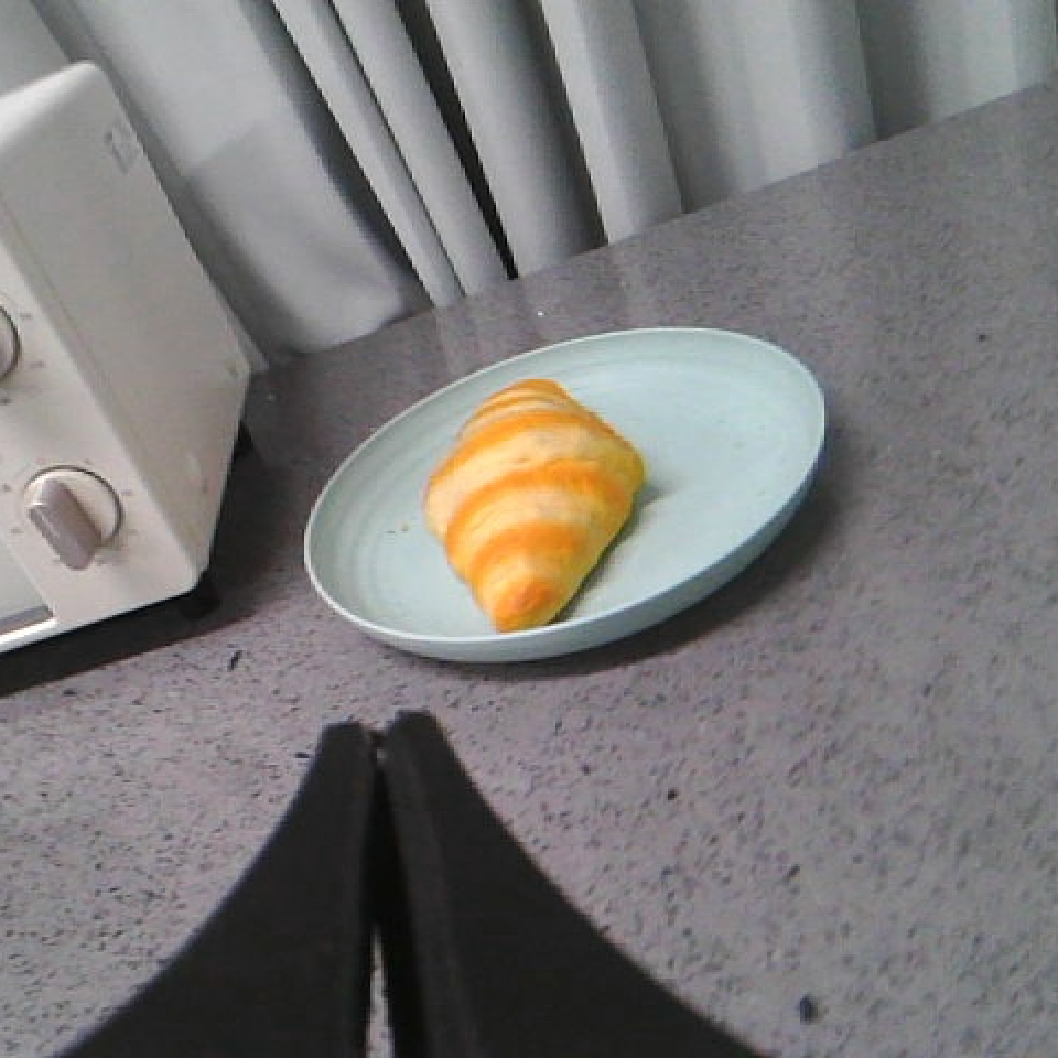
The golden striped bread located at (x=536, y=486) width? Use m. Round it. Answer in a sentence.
The golden striped bread located at (x=536, y=486) is approximately 0.07 meters in width.

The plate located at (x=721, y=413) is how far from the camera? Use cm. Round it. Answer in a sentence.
Along the camera's viewing axis, the plate located at (x=721, y=413) is 43 centimeters out.

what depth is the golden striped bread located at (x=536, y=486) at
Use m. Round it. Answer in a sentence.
The golden striped bread located at (x=536, y=486) is at a depth of 0.37 meters.

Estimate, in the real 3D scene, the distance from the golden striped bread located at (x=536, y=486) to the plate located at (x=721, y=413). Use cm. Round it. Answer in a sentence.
The golden striped bread located at (x=536, y=486) and the plate located at (x=721, y=413) sit about 10 centimeters from each other.

